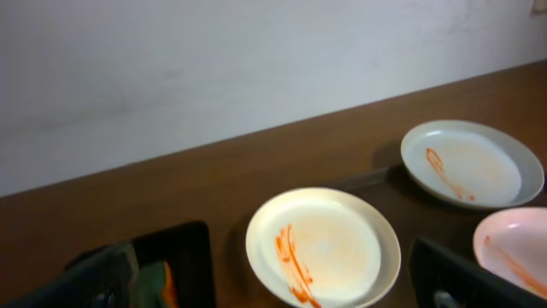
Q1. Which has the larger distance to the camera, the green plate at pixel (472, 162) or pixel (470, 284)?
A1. green plate at pixel (472, 162)

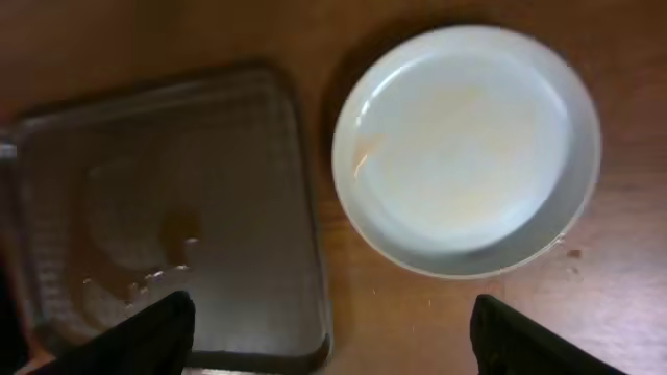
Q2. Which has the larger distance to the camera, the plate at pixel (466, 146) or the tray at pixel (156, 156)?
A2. tray

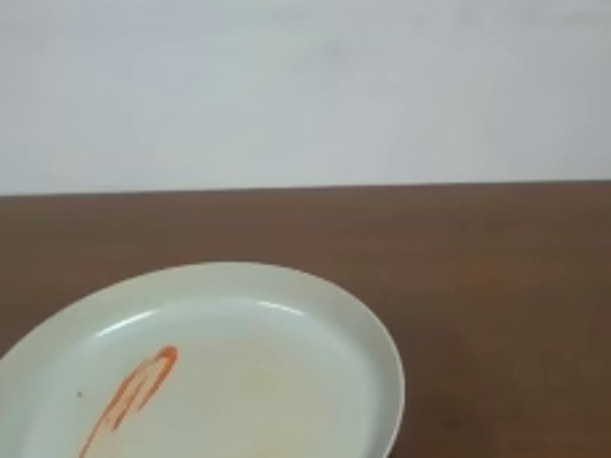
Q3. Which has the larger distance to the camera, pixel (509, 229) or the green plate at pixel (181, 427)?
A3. pixel (509, 229)

